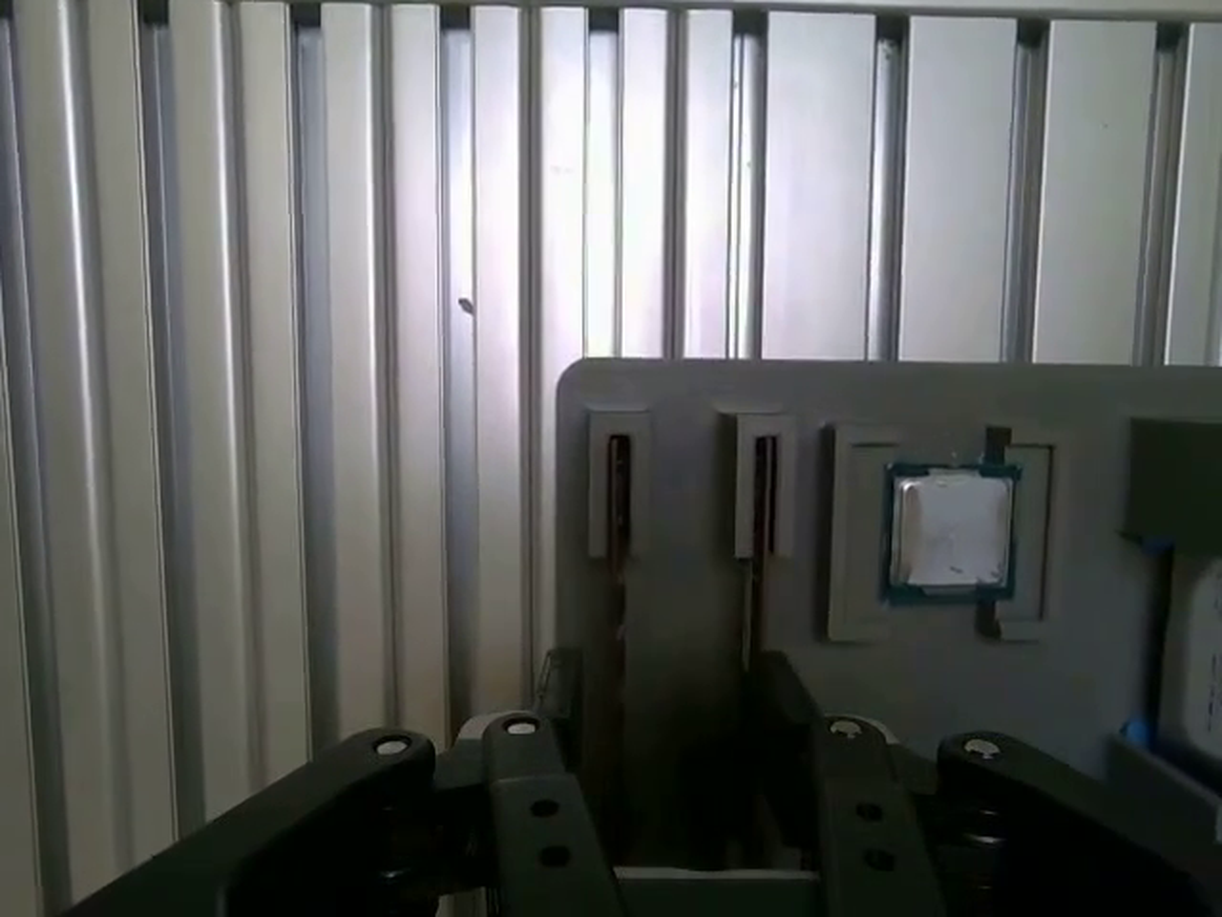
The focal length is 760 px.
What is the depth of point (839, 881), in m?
0.074
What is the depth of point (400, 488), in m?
0.211
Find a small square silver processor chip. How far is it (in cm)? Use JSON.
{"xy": [951, 514], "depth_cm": 19.8}
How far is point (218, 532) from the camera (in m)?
0.210
